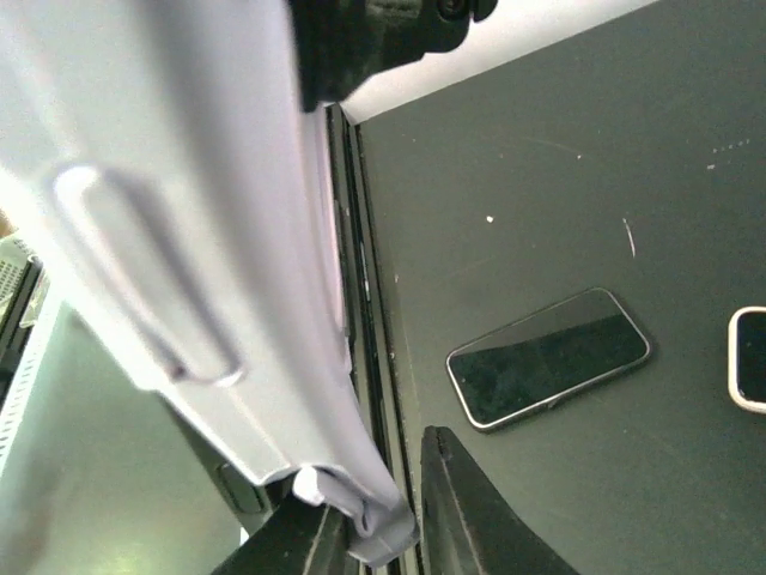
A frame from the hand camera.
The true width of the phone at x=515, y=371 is 0.073 meters.
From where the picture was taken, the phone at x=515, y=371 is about 0.378 meters away.
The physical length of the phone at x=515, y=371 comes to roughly 0.150 meters.
